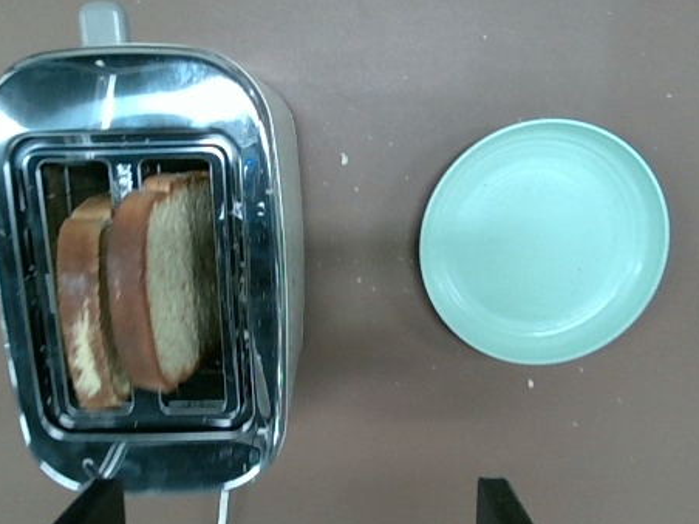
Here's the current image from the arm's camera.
Which is closer: the bread slices at pixel x=143, y=291, the spot at x=229, y=520?
Answer: The bread slices at pixel x=143, y=291.
From this vantage point, how far off is the spot at x=404, y=207? A rough figure will do. Say it as you would aloud.
Answer: Forty-nine centimetres.
Checking: how far is the spot at x=109, y=330 from the bread slices at pixel x=143, y=291? A rough figure will do. Say it as you would aloud.
Answer: Three centimetres.
